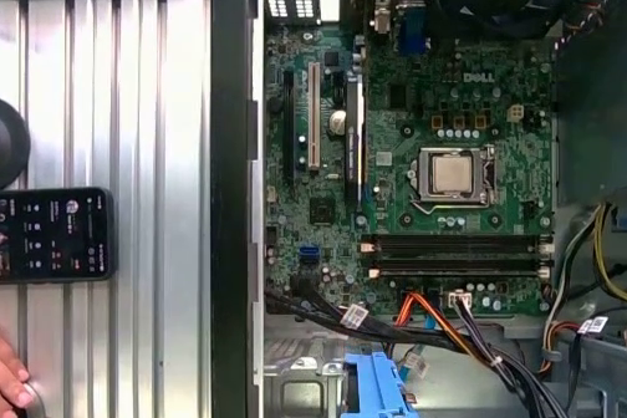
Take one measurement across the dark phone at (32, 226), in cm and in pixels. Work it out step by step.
True span: about 7.7 cm
Edges: (31, 191), (34, 281)
Span in pixels = sqrt((34 - 31)^2 + (281 - 191)^2) = 90 px
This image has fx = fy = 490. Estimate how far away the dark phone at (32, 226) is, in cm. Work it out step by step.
Distance from the camera = focal length * true span / span in pixels = 490 * 7.7 / 90 = 41.9 cm
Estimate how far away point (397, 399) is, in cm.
16.4
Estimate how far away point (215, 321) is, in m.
0.256
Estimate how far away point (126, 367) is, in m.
0.428
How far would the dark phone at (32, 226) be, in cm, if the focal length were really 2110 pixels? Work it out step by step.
Distance from the camera = focal length * true span / span in pixels = 2110 * 7.7 / 90 = 180.5 cm
